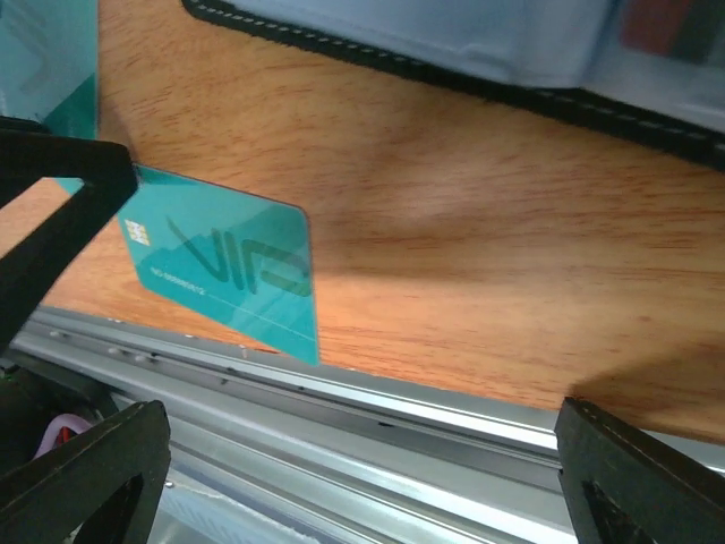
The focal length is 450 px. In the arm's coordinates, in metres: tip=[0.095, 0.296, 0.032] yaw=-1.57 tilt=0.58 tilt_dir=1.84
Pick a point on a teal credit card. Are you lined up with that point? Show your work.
Teal credit card: at (224, 252)
Going straight down, the gripper lands at: (415, 355)
Gap right in the image ≈ -0.063 m
Gap up in the image ≈ 0.011 m
Image right, in the arm's axes = (cos(yaw), sin(yaw)) = (cos(-1.57), sin(-1.57)) = (0.001, -1.000)
Image up, in the arm's axes = (-sin(yaw), cos(yaw)) = (1.000, 0.001)
Move = gap right × image right + gap up × image up = -0.063 × (0.001, -1.000) + 0.011 × (1.000, 0.001) = (0.011, 0.063) m
New position = tip + move = (0.095, 0.296) + (0.011, 0.063) = (0.106, 0.359) m
Length of the move = √(0.011² + 0.063²) = 0.064 m
Lined up (within 0.02 m)? 0.064 ≥ 0.02, so no
